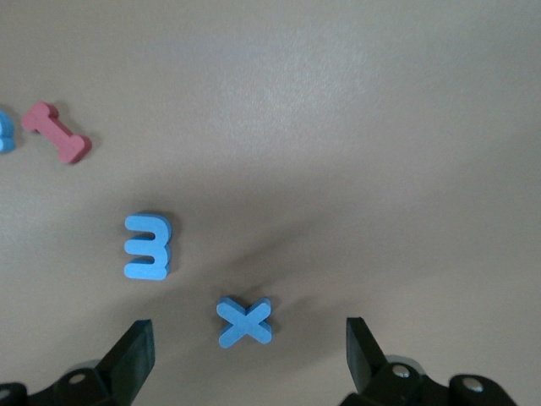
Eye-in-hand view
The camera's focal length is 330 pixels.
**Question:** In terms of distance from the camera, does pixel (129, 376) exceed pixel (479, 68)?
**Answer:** no

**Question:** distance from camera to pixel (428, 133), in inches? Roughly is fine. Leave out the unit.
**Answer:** 7

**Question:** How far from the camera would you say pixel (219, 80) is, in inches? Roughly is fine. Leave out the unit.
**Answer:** 7

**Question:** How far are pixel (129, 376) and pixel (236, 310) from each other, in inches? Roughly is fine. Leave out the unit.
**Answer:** 3

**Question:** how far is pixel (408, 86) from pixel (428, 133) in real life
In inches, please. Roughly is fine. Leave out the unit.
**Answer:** 1

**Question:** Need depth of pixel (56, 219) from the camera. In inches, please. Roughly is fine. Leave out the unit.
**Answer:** 7

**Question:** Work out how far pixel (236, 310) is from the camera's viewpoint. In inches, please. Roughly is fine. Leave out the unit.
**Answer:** 7

